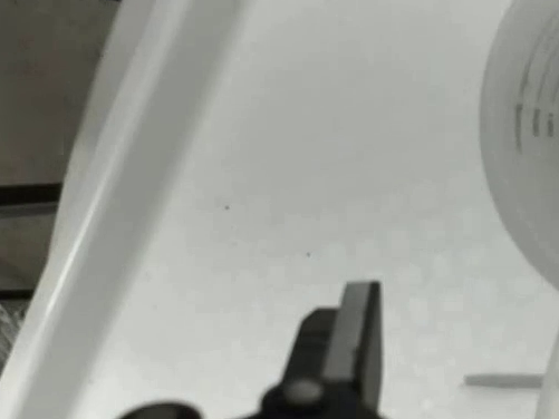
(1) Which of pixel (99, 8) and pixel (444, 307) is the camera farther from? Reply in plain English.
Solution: I'd go with pixel (99, 8).
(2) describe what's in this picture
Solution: a dark gripper at the bottom edge is over a white tray-like surface with a raised rim, with a pale round translucent item with dark markings on the right and a small grey stick-like thing at the lower right.
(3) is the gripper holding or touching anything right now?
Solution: no, the gripper doesn't appear to be holding anything.
